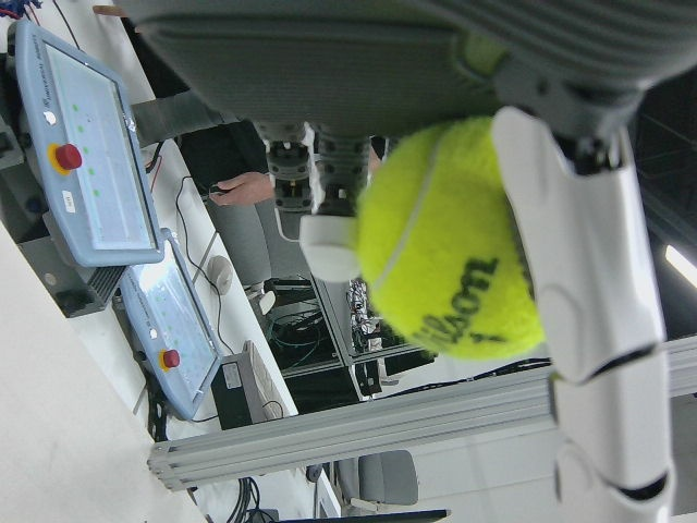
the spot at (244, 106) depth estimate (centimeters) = 9
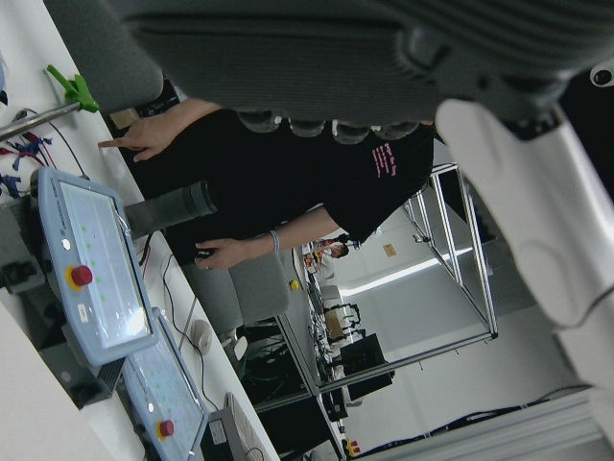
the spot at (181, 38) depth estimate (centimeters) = 8
